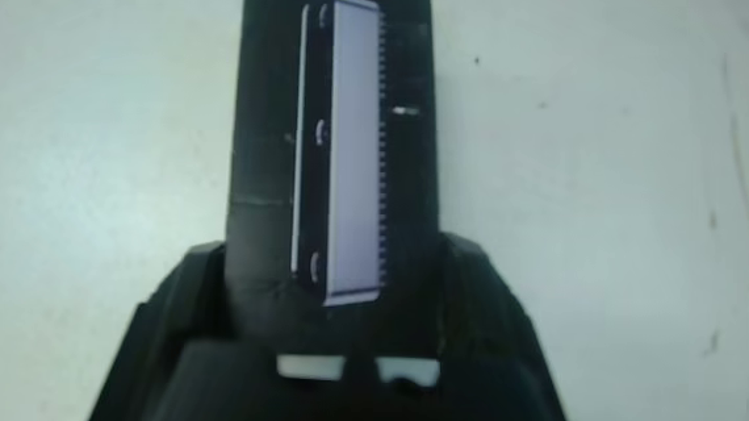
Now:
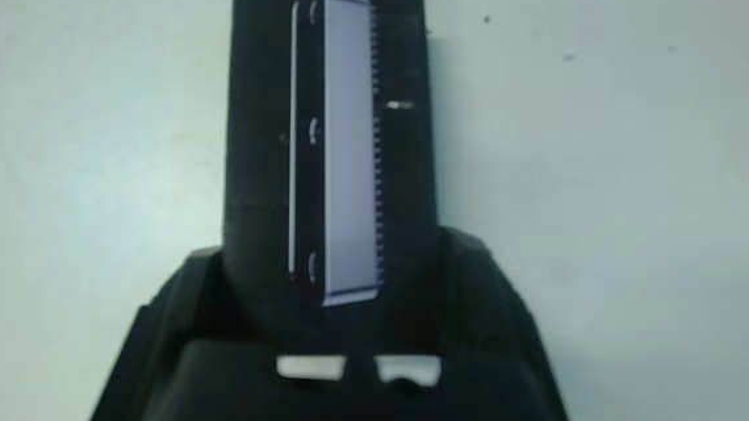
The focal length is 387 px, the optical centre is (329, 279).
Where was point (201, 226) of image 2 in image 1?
[184, 193]
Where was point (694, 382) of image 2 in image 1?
[610, 387]
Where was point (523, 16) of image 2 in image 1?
[496, 62]
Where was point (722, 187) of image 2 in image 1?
[637, 226]
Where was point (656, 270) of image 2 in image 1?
[584, 288]
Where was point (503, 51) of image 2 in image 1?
[478, 87]
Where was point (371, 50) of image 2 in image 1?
[377, 55]
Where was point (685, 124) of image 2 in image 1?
[612, 172]
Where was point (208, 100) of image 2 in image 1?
[208, 73]
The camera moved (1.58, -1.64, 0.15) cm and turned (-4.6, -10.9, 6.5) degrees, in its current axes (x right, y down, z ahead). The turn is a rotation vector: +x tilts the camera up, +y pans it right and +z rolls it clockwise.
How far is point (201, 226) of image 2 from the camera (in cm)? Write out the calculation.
Match in image 1: (184, 193)
Lens distortion: small
With the camera's turn undone = (184, 193) rotated by (4.6, 10.9, -6.5) degrees = (251, 178)
Shift in x = 251 - 201 = 50 px
Pixels from centre = 251 - 329 = -78 px
Depth = (focal length · move right - pixels from centre · move ahead) / shift = (387 · 1.58 - (-78) · 0.15) / 50 = (611.46 - (-11.7)) / 50 = 623.16 / 50 = 12.5 cm
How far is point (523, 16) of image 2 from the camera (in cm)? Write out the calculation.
Match in image 1: (496, 62)
Lens distortion: small
With the camera's turn undone = (496, 62) rotated by (4.6, 10.9, -6.5) degrees = (572, -33)
Shift in x = 572 - 523 = 49 px
Pixels from centre = 572 - 329 = 243 px
Depth = (focal length · move right - pixels from centre · move ahead) / shift = (387 · 1.58 - 243 · 0.15) / 49 = (611.46 - 36.45) / 49 = 575.01 / 49 = 11.7 cm
